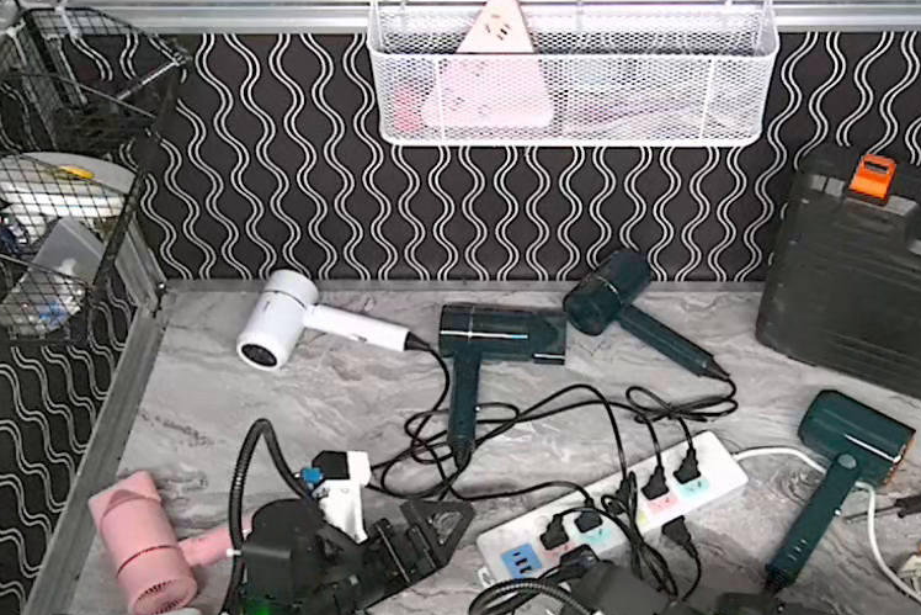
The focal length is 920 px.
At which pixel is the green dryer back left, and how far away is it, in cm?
(470, 333), 110.9 cm
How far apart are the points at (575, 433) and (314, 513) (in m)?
0.413
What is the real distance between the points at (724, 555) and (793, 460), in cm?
15.5
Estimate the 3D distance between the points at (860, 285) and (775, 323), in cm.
11.7
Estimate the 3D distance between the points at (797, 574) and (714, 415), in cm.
21.7
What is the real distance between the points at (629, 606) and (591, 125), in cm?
49.1
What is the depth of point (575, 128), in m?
0.922
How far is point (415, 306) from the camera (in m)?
1.213
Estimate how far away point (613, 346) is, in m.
1.168
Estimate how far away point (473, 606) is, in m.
0.650
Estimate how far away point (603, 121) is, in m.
0.918
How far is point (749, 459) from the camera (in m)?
1.050
